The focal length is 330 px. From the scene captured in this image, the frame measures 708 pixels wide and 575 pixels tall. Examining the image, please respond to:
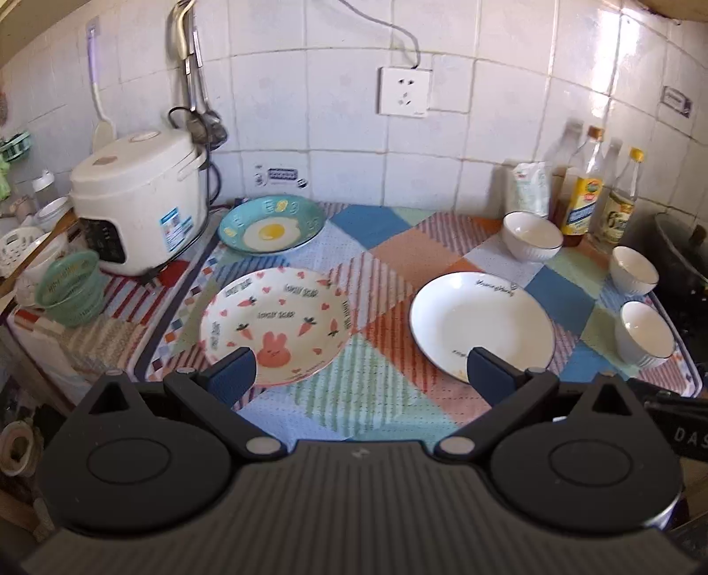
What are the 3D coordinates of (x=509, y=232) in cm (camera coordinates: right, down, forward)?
(26.6, -7.0, 54.3)

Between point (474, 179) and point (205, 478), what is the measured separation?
677mm

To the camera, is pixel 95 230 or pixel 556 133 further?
pixel 556 133

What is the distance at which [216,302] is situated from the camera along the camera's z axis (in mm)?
443

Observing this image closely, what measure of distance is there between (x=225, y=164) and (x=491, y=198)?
0.570 meters

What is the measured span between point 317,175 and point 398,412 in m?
0.484

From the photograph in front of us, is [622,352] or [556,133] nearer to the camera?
[622,352]

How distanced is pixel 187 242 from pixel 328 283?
30.3 cm

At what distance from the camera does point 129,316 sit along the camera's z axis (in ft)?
1.458

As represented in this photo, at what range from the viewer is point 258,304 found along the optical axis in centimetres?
46.7

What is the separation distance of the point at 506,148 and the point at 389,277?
356mm

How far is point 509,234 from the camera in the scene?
545 mm

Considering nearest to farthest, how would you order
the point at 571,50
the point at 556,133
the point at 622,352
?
the point at 622,352
the point at 571,50
the point at 556,133

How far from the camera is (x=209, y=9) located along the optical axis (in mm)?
417

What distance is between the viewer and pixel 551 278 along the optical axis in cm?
53.7

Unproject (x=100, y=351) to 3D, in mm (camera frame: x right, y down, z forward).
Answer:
(-402, 125, 387)

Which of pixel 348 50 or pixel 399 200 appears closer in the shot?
pixel 348 50

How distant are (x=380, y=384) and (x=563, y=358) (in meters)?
0.271

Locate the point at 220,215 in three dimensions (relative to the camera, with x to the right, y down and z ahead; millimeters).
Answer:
(-304, -123, 671)

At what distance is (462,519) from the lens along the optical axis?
42 millimetres

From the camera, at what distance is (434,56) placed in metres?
0.488

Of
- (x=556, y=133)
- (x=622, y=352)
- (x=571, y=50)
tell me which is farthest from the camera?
(x=556, y=133)

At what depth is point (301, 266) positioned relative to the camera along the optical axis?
0.547 meters
